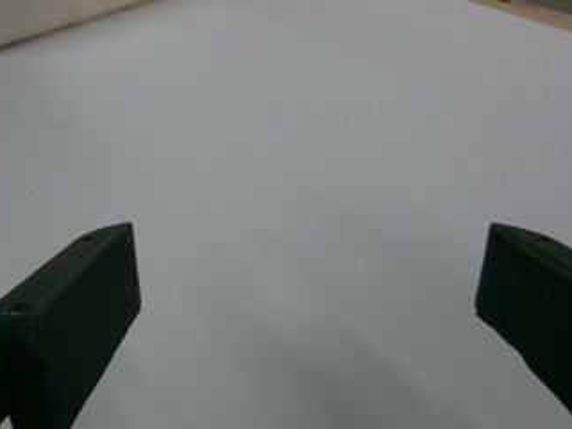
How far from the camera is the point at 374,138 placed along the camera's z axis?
0.216 meters

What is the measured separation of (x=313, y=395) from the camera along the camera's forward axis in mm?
124

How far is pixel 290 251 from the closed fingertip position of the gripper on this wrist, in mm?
50

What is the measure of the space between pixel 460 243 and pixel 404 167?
0.051 metres

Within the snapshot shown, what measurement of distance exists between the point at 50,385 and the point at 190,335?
7.6 cm

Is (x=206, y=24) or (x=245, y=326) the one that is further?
(x=206, y=24)

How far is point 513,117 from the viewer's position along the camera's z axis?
0.778 ft

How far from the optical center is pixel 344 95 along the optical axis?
0.804ft

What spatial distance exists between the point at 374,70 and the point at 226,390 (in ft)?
0.744

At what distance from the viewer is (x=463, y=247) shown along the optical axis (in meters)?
0.168

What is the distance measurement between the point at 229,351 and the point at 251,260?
39 mm

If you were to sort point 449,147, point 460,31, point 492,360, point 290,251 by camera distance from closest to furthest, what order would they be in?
point 492,360 → point 290,251 → point 449,147 → point 460,31

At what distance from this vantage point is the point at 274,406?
12.1 cm

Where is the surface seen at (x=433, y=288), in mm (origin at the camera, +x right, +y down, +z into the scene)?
(57, 29, 153)

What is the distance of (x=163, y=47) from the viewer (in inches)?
11.03

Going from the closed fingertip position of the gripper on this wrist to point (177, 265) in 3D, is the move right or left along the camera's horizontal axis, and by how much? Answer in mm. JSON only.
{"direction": "left", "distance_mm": 49}

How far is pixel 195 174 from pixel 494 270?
140 mm

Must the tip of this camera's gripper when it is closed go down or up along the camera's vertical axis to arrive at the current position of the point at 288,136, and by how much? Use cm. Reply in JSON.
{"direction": "up", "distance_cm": 4.9}

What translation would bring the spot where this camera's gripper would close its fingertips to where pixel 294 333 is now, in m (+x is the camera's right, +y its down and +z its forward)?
(-0.003, 0.036, 0.025)

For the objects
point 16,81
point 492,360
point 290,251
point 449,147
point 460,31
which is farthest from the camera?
point 460,31

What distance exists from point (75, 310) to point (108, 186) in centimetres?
12.8

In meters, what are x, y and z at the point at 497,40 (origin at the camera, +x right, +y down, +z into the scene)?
(0.168, -0.138, 0.311)

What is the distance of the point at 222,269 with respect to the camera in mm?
154

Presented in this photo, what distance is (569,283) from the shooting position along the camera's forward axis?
0.071 meters

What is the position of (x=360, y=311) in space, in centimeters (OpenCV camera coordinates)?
(2.7, 3.6, 14.4)

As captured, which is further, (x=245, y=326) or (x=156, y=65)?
(x=156, y=65)
